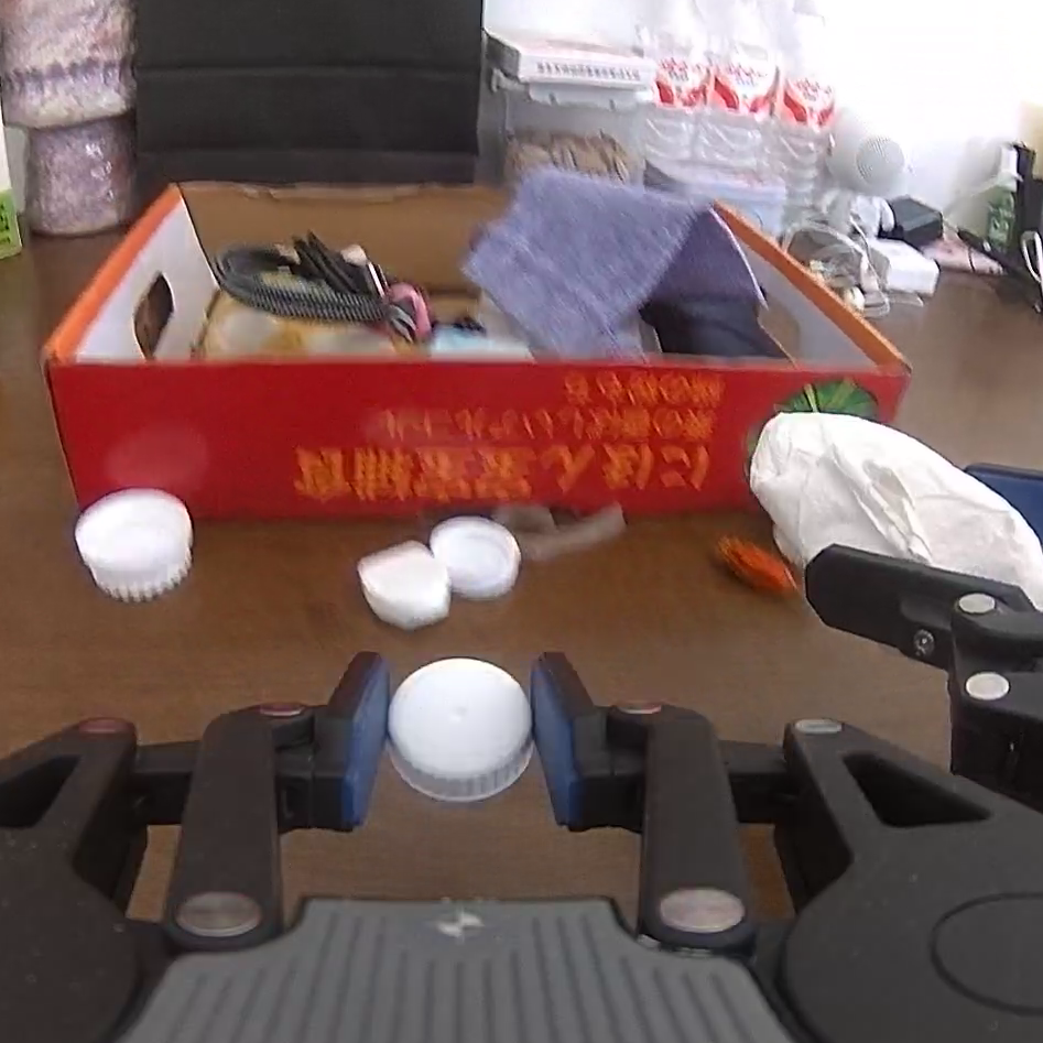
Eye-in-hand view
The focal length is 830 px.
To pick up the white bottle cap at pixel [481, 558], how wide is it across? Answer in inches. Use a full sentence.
The breadth of the white bottle cap at pixel [481, 558] is about 1.1 inches.
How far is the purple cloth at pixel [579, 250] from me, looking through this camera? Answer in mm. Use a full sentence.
Seen from the camera, the purple cloth at pixel [579, 250] lies at a depth of 329 millimeters.
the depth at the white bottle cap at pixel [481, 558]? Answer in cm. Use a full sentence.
The white bottle cap at pixel [481, 558] appears at a camera distance of 28.0 centimeters.
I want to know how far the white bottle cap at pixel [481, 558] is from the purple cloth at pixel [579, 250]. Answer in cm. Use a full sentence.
The segment joining the white bottle cap at pixel [481, 558] and the purple cloth at pixel [579, 250] has a length of 13.7 centimeters.
